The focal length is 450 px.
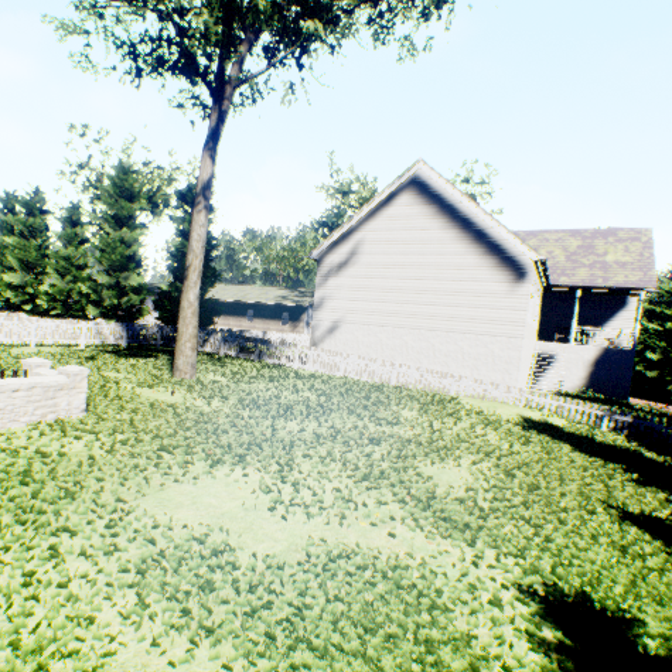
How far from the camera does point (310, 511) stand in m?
6.09

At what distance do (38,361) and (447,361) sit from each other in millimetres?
16834

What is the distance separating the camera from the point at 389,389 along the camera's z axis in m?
18.5

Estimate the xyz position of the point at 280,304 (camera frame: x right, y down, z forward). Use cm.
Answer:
(-658, -353, 5240)

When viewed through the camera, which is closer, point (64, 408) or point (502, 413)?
point (64, 408)

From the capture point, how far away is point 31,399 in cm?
791

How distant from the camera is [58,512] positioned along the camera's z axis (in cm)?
488

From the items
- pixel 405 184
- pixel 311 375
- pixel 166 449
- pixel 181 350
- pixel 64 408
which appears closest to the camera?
pixel 166 449

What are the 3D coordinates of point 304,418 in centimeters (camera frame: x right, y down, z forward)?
(-81, 205, 1113)

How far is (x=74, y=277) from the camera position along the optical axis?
3653cm

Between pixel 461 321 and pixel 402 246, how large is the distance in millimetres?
4605

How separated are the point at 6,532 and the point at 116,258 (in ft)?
109

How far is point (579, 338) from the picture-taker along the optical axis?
3055 cm

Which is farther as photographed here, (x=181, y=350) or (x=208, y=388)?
(x=181, y=350)

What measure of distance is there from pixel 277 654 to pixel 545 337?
3128 centimetres

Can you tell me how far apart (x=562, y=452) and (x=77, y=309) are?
122 ft

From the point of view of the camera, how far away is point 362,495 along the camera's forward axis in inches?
282

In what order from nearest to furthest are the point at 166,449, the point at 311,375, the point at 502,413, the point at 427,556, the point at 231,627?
1. the point at 231,627
2. the point at 427,556
3. the point at 166,449
4. the point at 502,413
5. the point at 311,375

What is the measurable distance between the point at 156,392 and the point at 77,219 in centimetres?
3134

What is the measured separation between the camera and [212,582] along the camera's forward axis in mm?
4202

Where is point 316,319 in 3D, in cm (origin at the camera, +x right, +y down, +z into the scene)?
(-115, -87, 2439)

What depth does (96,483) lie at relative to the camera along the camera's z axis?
229 inches

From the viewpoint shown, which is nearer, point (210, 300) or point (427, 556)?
point (427, 556)
